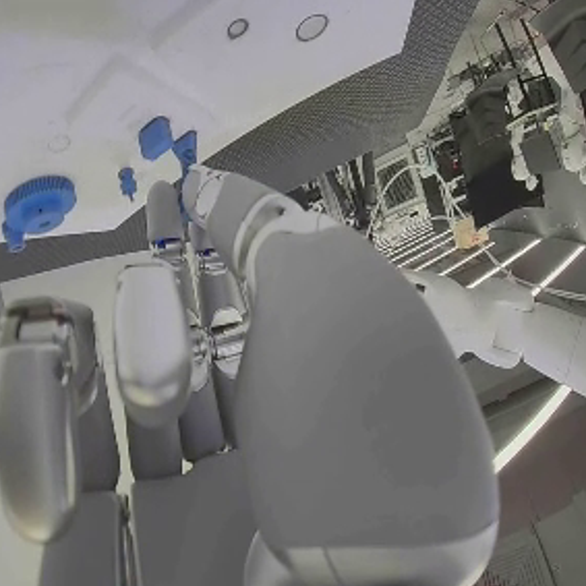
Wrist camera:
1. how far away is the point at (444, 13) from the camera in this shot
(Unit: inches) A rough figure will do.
roughly 7 inches
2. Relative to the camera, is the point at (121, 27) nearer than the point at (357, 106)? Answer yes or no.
yes
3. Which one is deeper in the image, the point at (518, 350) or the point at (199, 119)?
the point at (518, 350)
